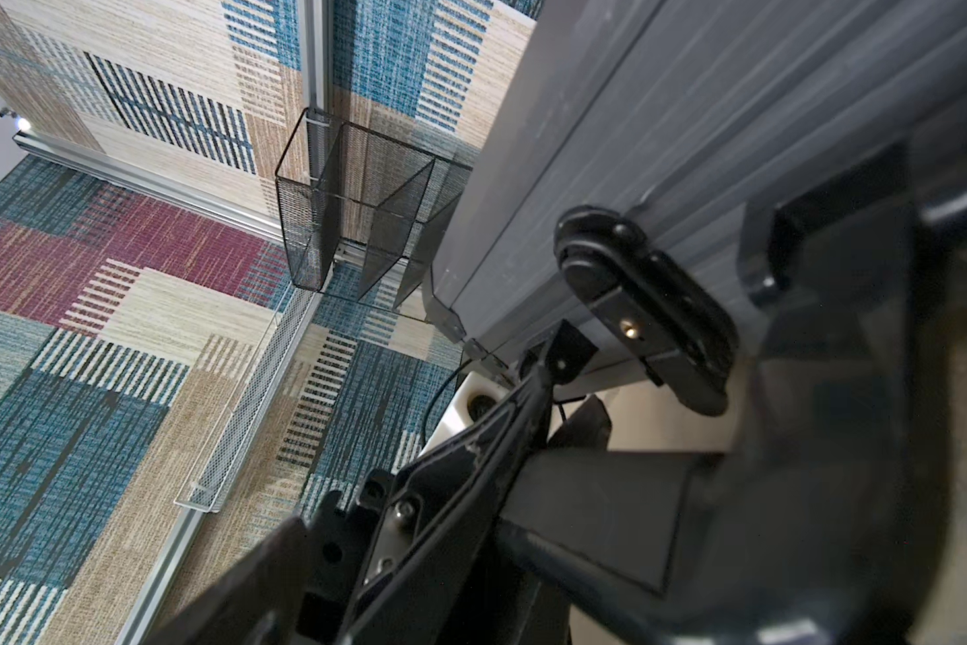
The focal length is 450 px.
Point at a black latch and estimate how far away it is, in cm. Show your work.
Position in the image: (628, 281)
Endpoints: (561, 218), (725, 382)
Span in the image = √((725 - 561)² + (382 - 218)²) = 232 px
Physical span ≈ 6.0 cm
Depth = focal length · physical span / span in the image = 450 · 6.0 / 232 = 11.6 cm
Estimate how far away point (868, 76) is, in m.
0.06
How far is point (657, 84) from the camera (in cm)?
8.2
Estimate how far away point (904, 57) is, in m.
0.06
